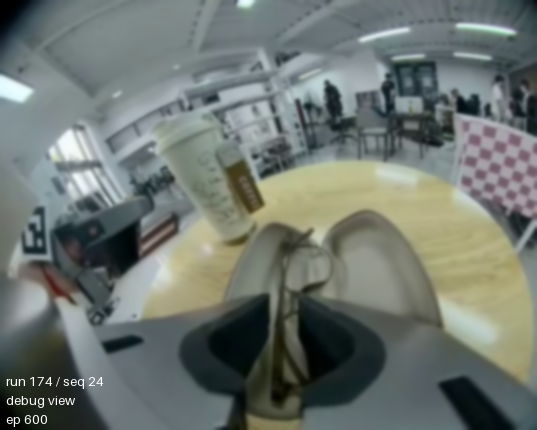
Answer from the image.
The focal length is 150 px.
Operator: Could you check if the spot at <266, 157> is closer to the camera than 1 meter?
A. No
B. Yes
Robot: A
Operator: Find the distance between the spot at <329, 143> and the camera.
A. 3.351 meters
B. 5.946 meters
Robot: A
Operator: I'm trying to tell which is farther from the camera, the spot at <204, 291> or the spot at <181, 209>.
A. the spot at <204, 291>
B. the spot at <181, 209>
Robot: B
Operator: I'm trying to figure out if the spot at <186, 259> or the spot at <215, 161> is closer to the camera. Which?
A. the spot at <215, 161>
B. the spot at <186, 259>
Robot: A
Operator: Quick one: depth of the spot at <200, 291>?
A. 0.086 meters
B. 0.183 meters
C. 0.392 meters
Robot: B
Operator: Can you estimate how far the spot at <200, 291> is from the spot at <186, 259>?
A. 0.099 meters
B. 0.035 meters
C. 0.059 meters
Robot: A
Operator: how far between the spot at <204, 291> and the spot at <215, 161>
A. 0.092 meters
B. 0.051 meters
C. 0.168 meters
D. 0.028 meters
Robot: C
